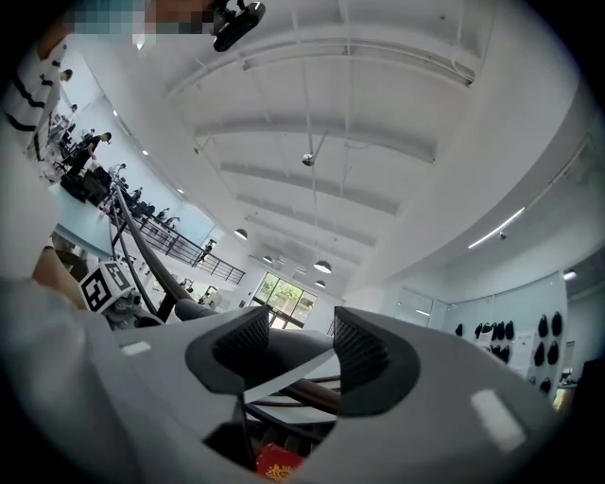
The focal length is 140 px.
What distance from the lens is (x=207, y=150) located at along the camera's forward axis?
3456 millimetres

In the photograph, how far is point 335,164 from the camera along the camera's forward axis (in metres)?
2.664

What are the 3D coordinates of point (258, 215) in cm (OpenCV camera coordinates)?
(-166.9, -92.4, 574.3)

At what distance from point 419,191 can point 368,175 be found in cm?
103.0

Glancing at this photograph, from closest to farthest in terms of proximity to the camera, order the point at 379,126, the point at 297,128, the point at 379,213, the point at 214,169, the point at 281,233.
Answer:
the point at 379,126
the point at 297,128
the point at 379,213
the point at 214,169
the point at 281,233

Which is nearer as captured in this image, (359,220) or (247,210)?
(359,220)

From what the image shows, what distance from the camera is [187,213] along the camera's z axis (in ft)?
17.697

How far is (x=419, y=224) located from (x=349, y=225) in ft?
7.537

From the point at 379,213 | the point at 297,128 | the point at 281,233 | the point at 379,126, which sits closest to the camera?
the point at 379,126

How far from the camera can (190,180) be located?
3961 mm

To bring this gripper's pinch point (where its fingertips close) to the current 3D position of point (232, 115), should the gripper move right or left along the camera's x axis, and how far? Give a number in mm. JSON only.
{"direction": "left", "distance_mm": 1470}

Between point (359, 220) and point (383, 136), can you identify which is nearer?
point (383, 136)

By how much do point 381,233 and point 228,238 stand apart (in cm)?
638.6

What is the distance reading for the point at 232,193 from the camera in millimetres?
5106

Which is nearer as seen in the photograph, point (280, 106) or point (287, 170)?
point (280, 106)

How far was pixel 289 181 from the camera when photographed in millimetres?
3638

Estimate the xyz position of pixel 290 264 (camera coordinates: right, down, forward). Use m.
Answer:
(-0.412, 1.353, 7.067)

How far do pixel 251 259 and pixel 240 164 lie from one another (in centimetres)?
488.5

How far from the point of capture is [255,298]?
655.6 cm

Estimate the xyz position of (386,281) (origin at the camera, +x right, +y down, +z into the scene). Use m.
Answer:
(1.794, 0.904, 2.594)

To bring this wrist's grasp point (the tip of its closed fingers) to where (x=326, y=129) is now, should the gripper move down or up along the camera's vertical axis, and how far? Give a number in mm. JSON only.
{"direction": "up", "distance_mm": 1912}

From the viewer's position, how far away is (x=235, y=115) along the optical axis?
2.394 meters

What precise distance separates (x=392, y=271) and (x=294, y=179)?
3.131 m

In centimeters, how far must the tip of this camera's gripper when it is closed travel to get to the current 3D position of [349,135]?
272.9

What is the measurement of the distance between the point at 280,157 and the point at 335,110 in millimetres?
1730

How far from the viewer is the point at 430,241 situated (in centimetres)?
137.7

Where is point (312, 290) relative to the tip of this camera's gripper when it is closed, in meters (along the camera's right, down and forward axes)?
(0.654, 2.498, 6.433)
